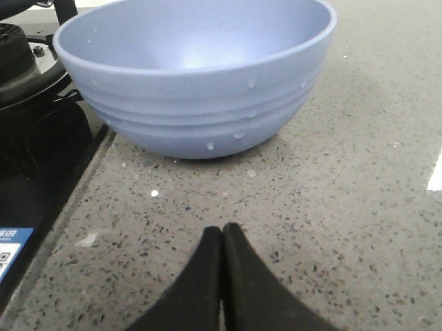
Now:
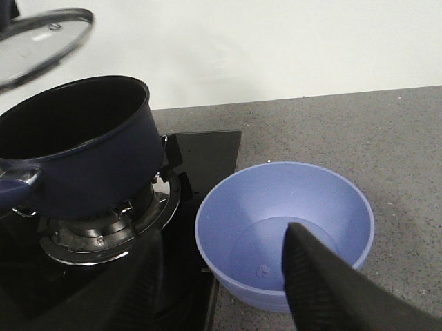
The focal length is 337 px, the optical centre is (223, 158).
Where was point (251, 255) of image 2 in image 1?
hidden
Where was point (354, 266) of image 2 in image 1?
[308, 47]
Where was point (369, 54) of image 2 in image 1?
out of view
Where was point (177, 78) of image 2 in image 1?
out of view
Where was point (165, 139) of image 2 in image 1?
out of view
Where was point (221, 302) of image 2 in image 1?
[106, 167]
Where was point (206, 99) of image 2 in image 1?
out of view
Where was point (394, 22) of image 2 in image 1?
out of view
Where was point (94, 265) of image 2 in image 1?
out of view
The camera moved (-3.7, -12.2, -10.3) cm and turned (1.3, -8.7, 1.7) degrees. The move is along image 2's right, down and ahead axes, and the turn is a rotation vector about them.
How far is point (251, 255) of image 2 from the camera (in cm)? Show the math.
In image 1: hidden, so can't triangulate
Estimated depth ~ 34.0 cm
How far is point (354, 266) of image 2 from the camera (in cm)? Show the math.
In image 1: (308, 47)
Lens distortion: small
Without the rotation = (308, 47) rotated by (-1.3, 8.7, -1.7) degrees = (361, 47)
Shift in y = 47 - 266 = -219 px
Pixels from centre = 47 - 158 = -111 px
Depth = (focal length * move down - pixels from centre * move ahead) / shift = (337 * (-12.2) - (-111) * (-10.3)) / (-219) = (-4111.4 - 1143.3) / (-219) = -5254.7 / (-219) = 24.0 cm
